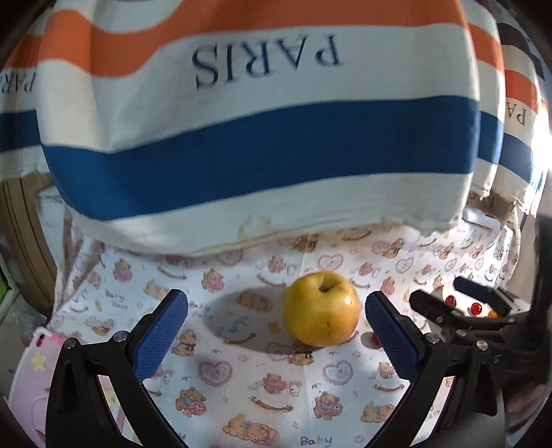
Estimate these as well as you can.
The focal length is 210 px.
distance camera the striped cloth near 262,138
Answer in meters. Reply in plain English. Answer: The distance between the lens and the striped cloth near 262,138 is 0.152 m.
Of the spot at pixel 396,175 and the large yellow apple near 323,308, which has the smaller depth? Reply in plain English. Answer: In the comparison between the spot at pixel 396,175 and the large yellow apple near 323,308, the closer to the camera is the spot at pixel 396,175.
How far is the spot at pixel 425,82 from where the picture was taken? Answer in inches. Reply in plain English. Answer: The distance from the camera to the spot at pixel 425,82 is 4.2 in.
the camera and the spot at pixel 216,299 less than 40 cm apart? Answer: yep
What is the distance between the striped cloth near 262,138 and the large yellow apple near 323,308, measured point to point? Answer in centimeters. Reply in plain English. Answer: The direct distance between the striped cloth near 262,138 and the large yellow apple near 323,308 works out to 16.0 cm.
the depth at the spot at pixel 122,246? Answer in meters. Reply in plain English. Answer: Along the camera's viewing axis, the spot at pixel 122,246 is 0.148 m out.
